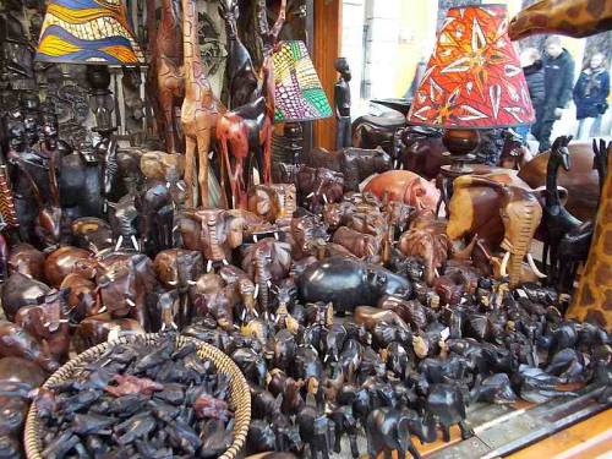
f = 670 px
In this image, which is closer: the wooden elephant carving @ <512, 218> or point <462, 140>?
wooden elephant carving @ <512, 218>
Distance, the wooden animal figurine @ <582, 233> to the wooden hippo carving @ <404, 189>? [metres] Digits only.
0.46
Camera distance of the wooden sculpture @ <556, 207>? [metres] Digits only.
1.23
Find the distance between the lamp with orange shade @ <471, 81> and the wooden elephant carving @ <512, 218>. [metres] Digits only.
0.27
